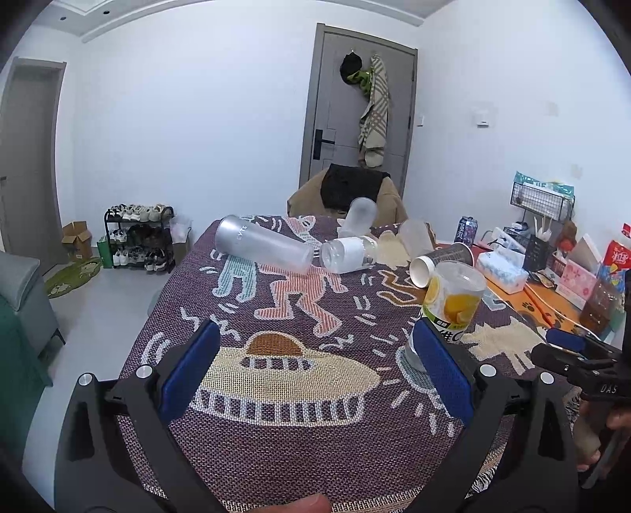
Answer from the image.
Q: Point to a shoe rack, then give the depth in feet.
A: <138, 237>, 5.2 ft
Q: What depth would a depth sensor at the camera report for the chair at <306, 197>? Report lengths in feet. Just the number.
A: 4.0
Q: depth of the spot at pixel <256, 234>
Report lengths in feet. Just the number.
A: 1.5
